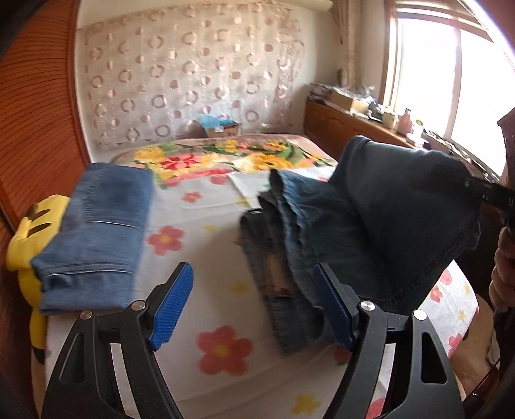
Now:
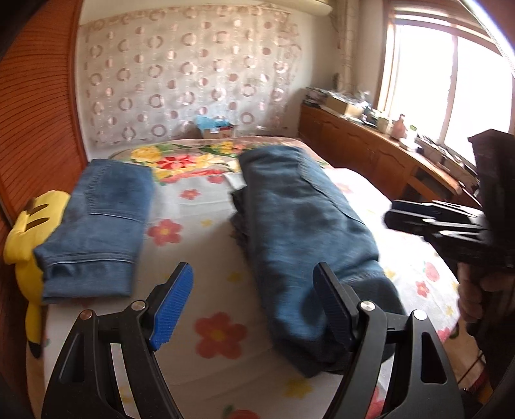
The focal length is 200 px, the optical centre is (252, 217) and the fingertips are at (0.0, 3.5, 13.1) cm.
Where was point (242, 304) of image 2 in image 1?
[247, 317]
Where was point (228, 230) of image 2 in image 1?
[232, 236]
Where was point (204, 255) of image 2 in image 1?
[207, 262]
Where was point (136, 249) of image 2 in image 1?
[135, 259]
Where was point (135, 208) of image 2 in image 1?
[133, 214]
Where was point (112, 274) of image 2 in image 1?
[110, 286]
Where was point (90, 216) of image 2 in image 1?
[87, 224]
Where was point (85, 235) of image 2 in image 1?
[82, 244]
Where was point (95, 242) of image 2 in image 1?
[92, 252]
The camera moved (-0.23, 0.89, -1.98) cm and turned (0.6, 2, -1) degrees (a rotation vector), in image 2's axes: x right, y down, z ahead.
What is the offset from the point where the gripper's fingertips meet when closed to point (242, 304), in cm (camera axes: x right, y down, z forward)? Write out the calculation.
In image 1: (247, 317)
Lens distortion: too large to triangulate
Estimated depth ≈ 21.0 cm
Right of the camera ≈ -1.1 cm
Down from the camera ≈ 9.8 cm
Offset = (right, down, depth) − fingertips = (-1.1, 9.8, 21.0) − (0.0, 3.5, 13.1) = (-1.1, 6.3, 7.9) cm
Would the fingertips close on that exact spot? no
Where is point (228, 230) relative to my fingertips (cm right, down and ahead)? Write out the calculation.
In image 1: (232, 236)
Lens distortion: small
Corrected for the turn = (232, 236) rotated by (-0.6, -2, 1) degrees = (225, 238)
Shift in y = 238 − 230 = 8 px, too small to triangulate
Estimated depth ≈ 29.8 cm
Right of the camera = (x − centre x) × depth ÷ focal length = (228 − 252) × 29.8 ÷ 200 = -3.6 cm
Down from the camera = (y − centre y) × depth ÷ focal length = (230 − 217) × 29.8 ÷ 200 = 1.9 cm
Offset = (right, down, depth) − fingertips = (-3.6, 1.9, 29.8) − (0.0, 3.5, 13.1) = (-3.6, -1.6, 16.7) cm
Would the fingertips close on that exact spot? no
